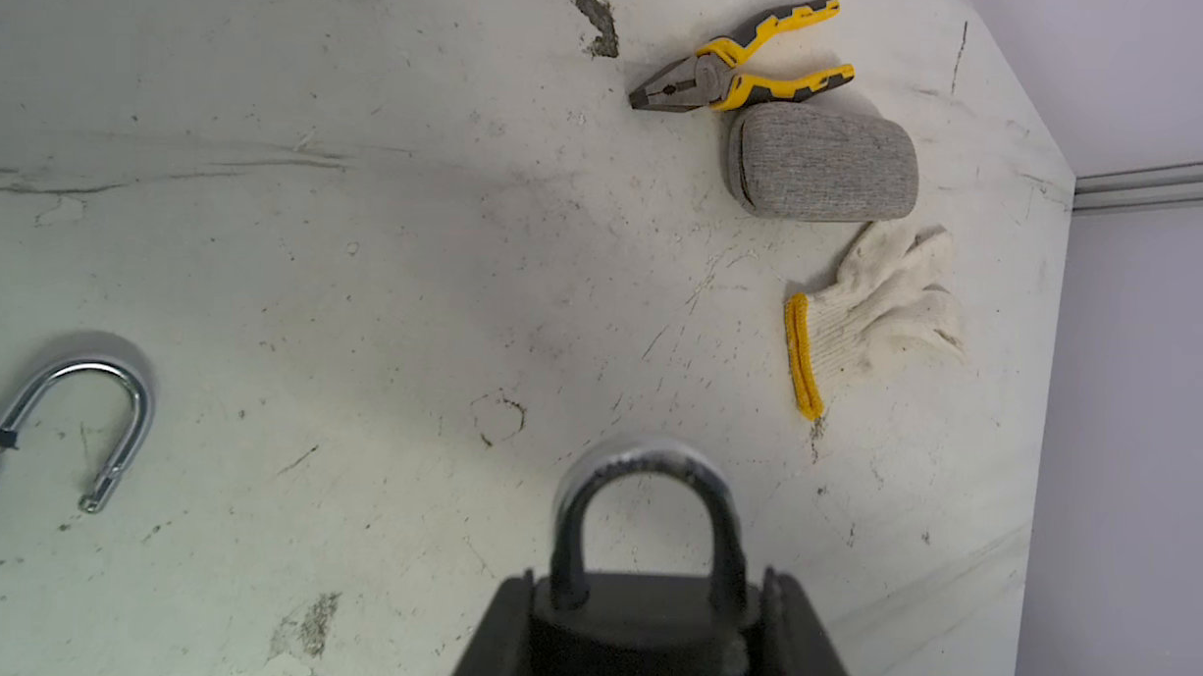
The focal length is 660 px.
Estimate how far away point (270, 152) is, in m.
0.217
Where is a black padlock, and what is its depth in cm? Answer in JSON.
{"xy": [646, 648], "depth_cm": 7.9}
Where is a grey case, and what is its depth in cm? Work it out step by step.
Position in the image: (816, 165)
Endpoints: (817, 221), (827, 110)
Size in pixels = √((827 − 817)² + (221 − 110)²) = 111 px
Real size ≈ 5.7 cm
Depth = focal length × real size ÷ size in pixels = 660 × 5.7 ÷ 111 = 33.9 cm
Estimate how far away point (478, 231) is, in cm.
26.3
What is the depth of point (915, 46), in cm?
50.1
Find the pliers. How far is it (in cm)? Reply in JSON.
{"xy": [692, 83], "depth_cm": 32.2}
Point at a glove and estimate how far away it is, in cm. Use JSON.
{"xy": [881, 312], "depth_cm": 43.2}
